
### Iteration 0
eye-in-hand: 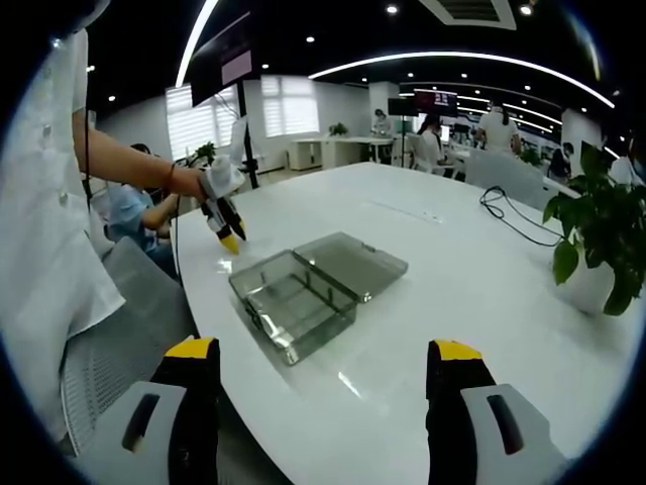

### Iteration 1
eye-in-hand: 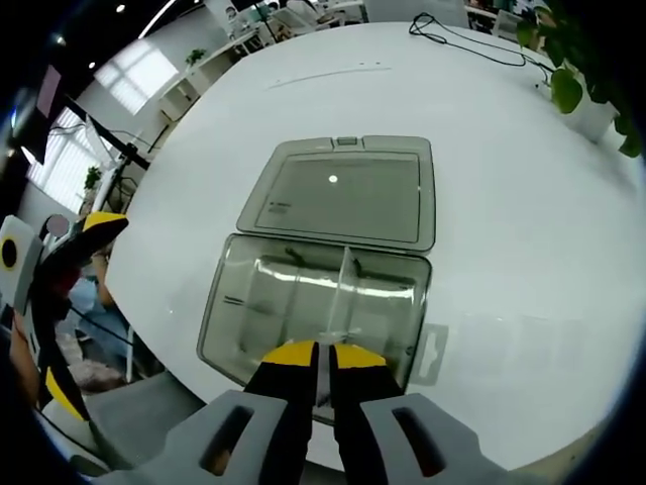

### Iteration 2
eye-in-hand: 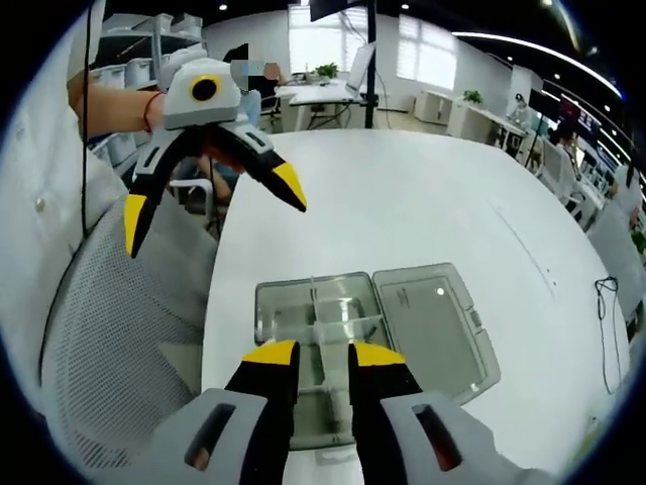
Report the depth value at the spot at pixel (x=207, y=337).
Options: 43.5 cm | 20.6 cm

20.6 cm

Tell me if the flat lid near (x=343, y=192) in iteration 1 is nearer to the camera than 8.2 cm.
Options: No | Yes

No

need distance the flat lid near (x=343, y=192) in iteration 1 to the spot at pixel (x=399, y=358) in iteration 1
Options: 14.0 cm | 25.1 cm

14.0 cm

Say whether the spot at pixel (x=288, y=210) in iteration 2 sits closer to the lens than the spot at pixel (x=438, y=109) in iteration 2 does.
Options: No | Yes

Yes

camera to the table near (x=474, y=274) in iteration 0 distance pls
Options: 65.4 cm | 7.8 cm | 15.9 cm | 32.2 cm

32.2 cm

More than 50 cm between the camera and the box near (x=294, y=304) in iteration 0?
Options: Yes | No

No

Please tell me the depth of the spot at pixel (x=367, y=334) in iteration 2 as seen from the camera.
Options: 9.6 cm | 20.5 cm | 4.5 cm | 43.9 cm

20.5 cm

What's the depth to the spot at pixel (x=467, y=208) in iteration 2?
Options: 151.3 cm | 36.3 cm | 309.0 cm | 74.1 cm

36.3 cm

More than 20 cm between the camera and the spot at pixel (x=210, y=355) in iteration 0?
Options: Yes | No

No

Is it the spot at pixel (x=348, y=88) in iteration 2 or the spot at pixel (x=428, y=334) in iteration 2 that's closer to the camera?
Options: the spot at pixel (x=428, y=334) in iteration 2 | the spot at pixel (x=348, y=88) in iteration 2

the spot at pixel (x=428, y=334) in iteration 2

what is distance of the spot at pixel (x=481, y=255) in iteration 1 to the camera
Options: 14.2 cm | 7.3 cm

14.2 cm

